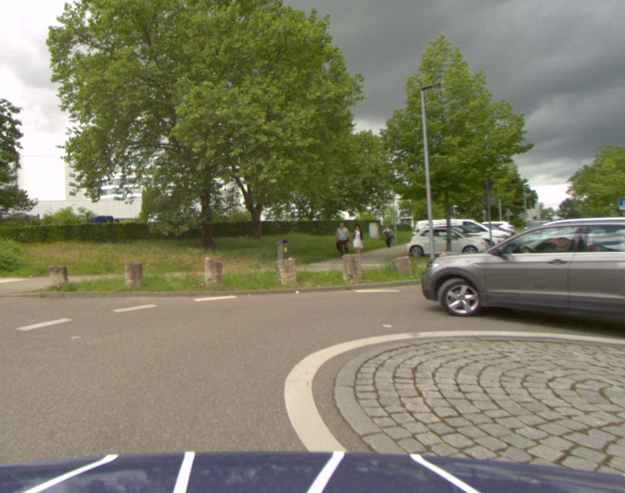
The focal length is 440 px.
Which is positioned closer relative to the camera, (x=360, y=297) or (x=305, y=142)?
(x=360, y=297)

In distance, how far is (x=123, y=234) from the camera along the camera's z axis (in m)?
29.0

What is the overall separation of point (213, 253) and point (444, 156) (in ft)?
33.8

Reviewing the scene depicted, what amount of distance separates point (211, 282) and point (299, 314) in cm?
327

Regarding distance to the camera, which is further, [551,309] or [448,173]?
[448,173]

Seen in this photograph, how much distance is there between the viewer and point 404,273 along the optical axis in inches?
533

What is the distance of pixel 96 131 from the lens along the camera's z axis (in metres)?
21.0

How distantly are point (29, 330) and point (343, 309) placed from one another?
19.1ft

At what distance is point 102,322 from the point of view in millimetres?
7471

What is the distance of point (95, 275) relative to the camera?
14.3m

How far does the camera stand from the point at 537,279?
7.46 meters

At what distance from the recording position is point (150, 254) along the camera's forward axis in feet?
63.3

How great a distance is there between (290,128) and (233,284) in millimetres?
8836

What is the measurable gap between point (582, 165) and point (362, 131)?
59.1 metres

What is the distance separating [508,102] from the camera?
68.0 ft

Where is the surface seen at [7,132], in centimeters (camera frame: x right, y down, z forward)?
(-2278, -865, 2816)

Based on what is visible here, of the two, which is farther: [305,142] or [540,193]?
[540,193]

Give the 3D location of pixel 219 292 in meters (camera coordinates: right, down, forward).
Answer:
(-2.24, 1.10, 10.22)

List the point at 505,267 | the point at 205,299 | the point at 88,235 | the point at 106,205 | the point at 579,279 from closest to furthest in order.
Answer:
1. the point at 579,279
2. the point at 505,267
3. the point at 205,299
4. the point at 88,235
5. the point at 106,205

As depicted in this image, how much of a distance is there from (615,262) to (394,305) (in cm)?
357

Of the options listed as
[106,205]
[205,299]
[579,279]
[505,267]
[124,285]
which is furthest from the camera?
[106,205]

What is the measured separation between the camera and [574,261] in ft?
23.4

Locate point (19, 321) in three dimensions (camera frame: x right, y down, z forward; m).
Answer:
(-5.52, 1.46, 7.27)
